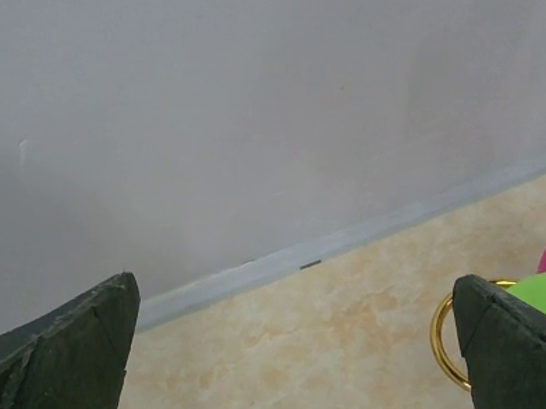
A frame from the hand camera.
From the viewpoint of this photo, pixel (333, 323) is 22.4 inches away.
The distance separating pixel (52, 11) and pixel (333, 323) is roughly 15.2 inches.
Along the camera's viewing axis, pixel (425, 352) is 20.3 inches out.
